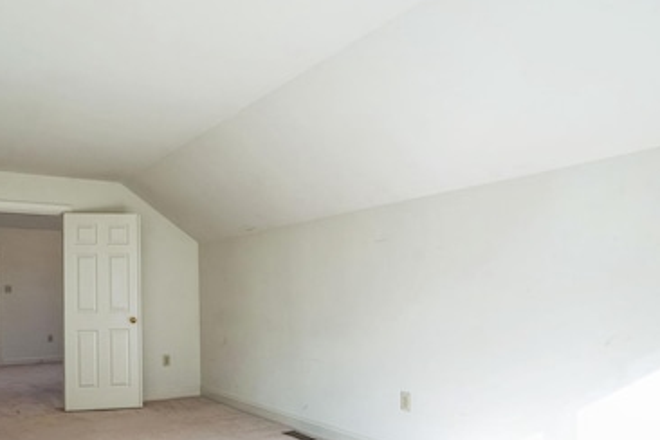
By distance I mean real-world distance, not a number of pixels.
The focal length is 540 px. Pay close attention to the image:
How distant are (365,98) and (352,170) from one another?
0.71 meters

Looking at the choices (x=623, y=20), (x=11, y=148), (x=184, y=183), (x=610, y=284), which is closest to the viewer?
(x=623, y=20)

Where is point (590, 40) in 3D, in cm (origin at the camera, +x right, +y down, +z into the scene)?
(99, -69, 242)

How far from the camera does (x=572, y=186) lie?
2975 millimetres

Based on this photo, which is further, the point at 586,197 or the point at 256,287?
the point at 256,287

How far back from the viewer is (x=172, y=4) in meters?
2.40

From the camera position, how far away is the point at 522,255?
124 inches

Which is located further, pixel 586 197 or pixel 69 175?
pixel 69 175

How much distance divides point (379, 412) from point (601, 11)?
2684 mm

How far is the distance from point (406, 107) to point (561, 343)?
147 centimetres

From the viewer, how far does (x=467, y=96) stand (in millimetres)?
2898

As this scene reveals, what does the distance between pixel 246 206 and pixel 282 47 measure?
2218mm

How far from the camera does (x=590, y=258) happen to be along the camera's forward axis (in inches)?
113

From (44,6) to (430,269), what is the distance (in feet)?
8.58

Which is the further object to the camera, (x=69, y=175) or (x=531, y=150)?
(x=69, y=175)

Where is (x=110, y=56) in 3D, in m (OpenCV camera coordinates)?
(-1.18, -0.87, 2.82)

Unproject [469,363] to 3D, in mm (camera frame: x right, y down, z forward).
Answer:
(810, 866, 3308)

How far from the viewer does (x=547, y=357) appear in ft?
9.73

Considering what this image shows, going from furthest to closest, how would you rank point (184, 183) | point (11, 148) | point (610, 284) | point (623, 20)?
point (184, 183)
point (11, 148)
point (610, 284)
point (623, 20)

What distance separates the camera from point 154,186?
17.7 ft

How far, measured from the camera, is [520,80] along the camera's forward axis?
2.71m

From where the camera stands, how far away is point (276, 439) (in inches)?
163

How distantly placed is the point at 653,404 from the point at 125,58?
3.04 metres
